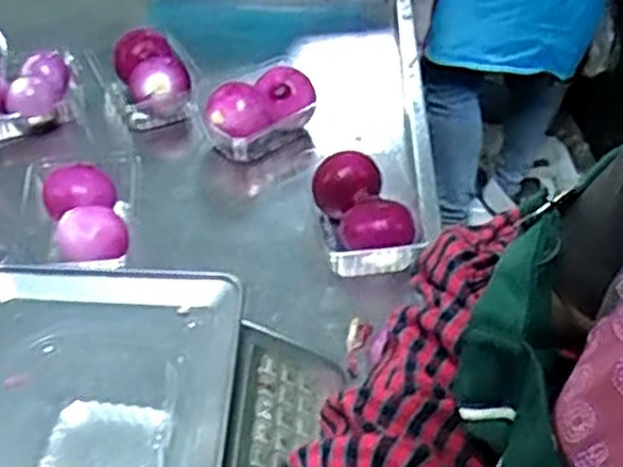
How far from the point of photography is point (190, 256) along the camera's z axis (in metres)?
0.80

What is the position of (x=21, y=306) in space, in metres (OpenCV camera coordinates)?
(-0.249, 0.062, 0.647)

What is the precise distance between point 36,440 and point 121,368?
82mm

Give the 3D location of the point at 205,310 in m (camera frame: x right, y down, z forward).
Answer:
(-0.089, 0.064, 0.639)

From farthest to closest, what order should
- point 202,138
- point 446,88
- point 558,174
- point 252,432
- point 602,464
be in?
point 558,174, point 446,88, point 202,138, point 252,432, point 602,464

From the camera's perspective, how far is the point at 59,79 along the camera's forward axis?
1051 millimetres

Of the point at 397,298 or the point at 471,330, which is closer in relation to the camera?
the point at 471,330

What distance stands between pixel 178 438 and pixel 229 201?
406mm

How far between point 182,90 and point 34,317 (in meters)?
0.47

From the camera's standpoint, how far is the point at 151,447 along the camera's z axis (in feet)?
1.81

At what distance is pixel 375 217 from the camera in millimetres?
803

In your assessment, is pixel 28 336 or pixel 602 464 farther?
pixel 28 336

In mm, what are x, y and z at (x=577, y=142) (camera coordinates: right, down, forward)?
(839, -287, 2457)

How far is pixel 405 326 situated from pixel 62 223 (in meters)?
0.48

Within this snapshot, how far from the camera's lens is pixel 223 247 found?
0.84 m

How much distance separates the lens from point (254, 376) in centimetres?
64.1

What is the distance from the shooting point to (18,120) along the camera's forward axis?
0.96 metres

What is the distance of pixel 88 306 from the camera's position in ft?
2.10

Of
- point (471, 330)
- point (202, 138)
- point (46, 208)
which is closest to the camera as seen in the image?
point (471, 330)

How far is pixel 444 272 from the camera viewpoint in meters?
0.42

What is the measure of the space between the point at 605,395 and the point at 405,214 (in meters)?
0.54

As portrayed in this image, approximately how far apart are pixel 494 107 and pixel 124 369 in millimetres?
1566

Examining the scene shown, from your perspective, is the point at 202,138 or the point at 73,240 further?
the point at 202,138
